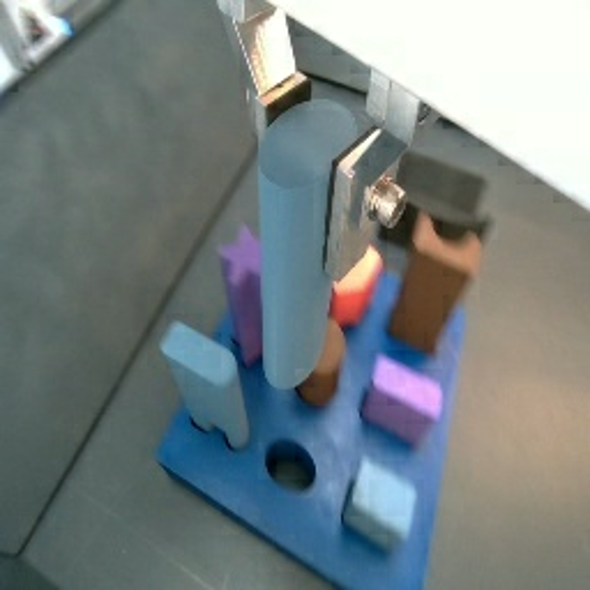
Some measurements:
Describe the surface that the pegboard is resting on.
It rests on a plain, smooth grey surface.
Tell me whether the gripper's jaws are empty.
No, they're holding something.
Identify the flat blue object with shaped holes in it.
It is a pegboard or shape-sorting base with blocks standing in its holes.
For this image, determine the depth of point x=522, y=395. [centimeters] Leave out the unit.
38.5
